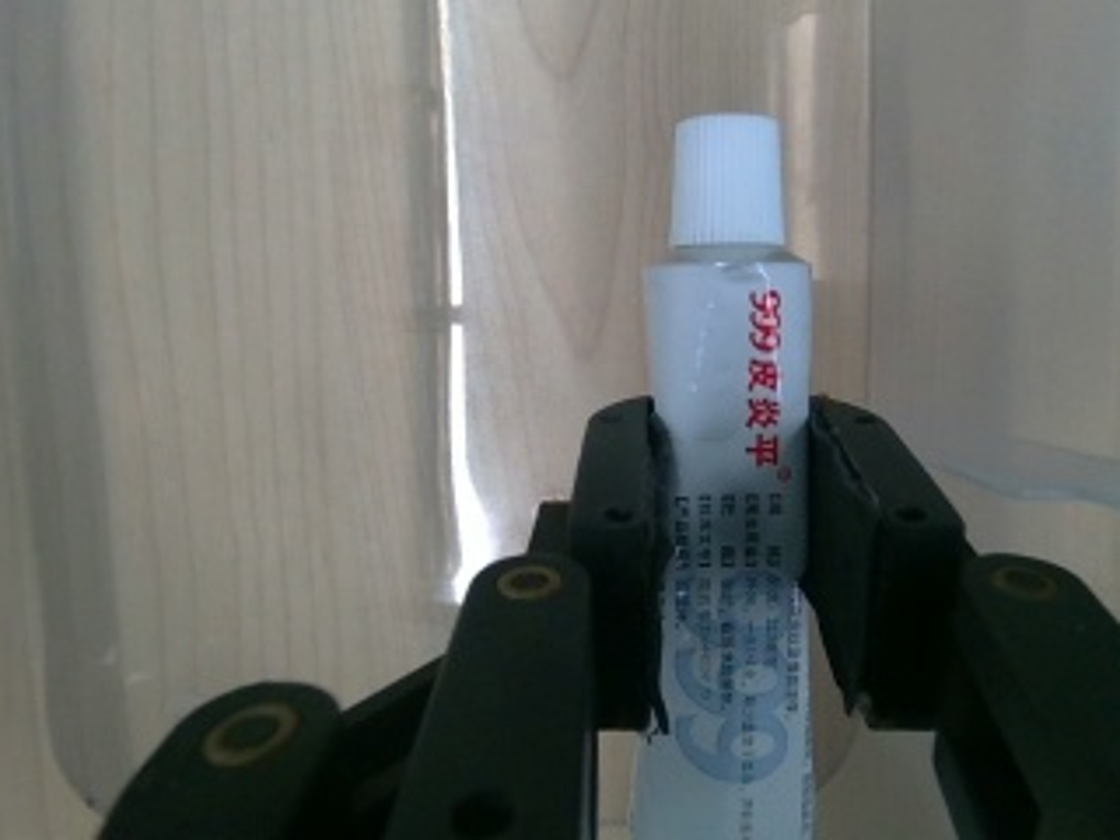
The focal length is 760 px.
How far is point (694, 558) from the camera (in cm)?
9.5
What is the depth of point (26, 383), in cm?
15.0
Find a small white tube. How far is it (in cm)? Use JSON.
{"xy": [726, 785], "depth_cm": 9.3}
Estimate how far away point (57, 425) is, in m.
0.151
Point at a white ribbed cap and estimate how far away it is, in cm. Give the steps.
Pixel: (726, 187)
Endpoints: (726, 113), (726, 243)
Size in pixels = 243 - 113 = 130 px
True size ≈ 1.6 cm
Distance from the camera = focal length · true size / size in pixels = 760 · 1.6 / 130 = 9.4 cm
